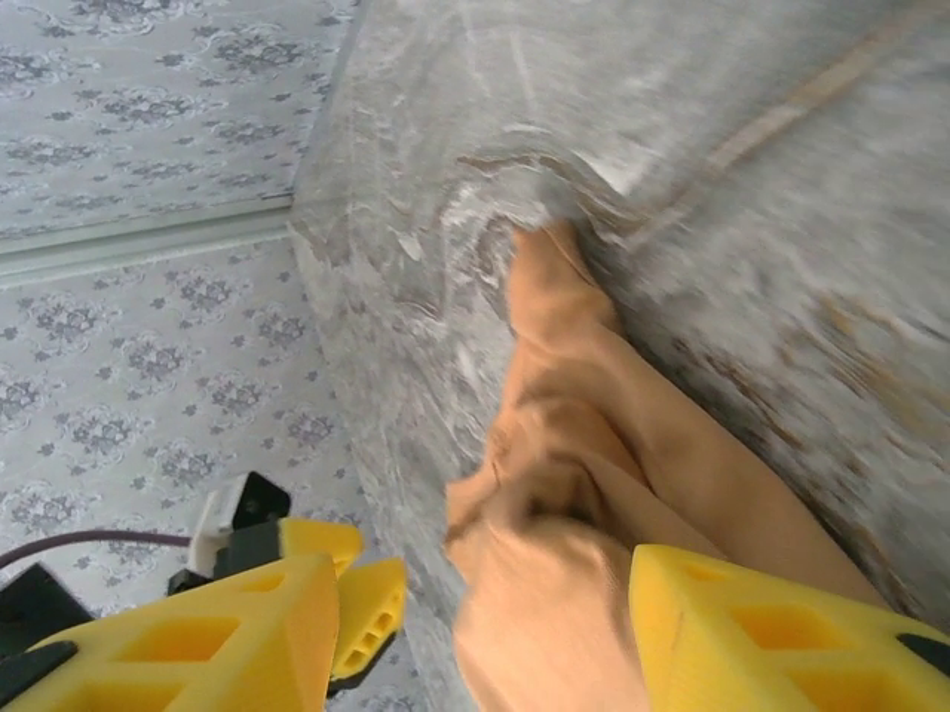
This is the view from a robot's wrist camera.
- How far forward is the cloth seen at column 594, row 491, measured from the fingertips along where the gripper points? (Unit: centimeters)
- 3.5 cm
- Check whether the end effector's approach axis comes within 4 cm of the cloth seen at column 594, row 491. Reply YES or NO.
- YES
